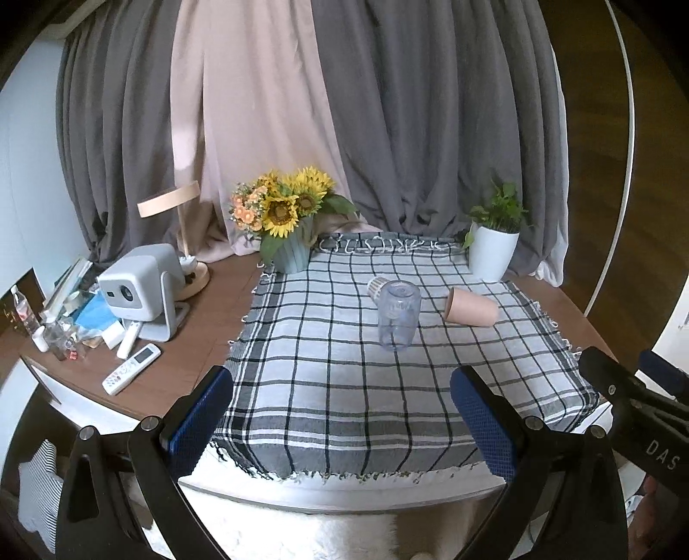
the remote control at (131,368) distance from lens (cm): 39.8
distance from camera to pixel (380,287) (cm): 55.0
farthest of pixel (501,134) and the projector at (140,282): pixel (501,134)
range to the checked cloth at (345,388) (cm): 40.8
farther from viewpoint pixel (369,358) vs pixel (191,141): pixel (191,141)
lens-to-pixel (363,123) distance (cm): 59.8
